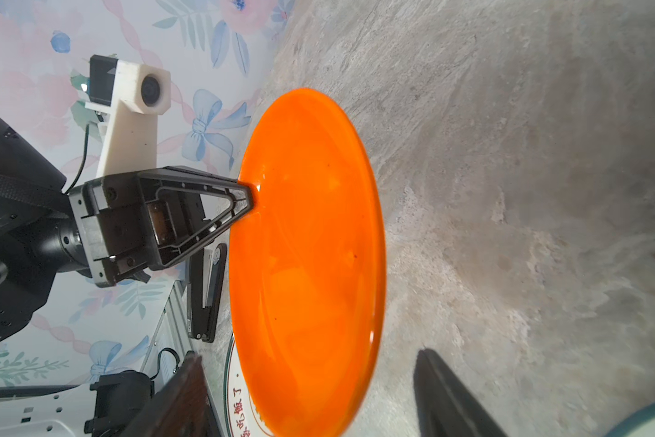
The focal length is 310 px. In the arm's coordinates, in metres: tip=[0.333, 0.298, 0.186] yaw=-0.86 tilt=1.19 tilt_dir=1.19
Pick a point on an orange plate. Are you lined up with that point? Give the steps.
Orange plate: pixel (306, 246)
Going straight down, the gripper lands at: (515, 381)
Gap right in the image: about -0.030 m
Gap up in the image: about 0.055 m
Image right, in the arm's axes = (cos(yaw), sin(yaw)) = (cos(-0.86), sin(-0.86)) = (0.652, -0.758)
Image up, in the arm's axes = (-sin(yaw), cos(yaw)) = (0.758, 0.652)
Move = gap right * image right + gap up * image up = -0.030 * (0.652, -0.758) + 0.055 * (0.758, 0.652) = (0.022, 0.059) m
Goal = tip + move = (0.333, 0.298) + (0.022, 0.059) = (0.355, 0.357) m
Distance to move = sqrt(0.022^2 + 0.059^2) = 0.063 m
Lined up (within 0.02 m)? 0.063 >= 0.02, so no
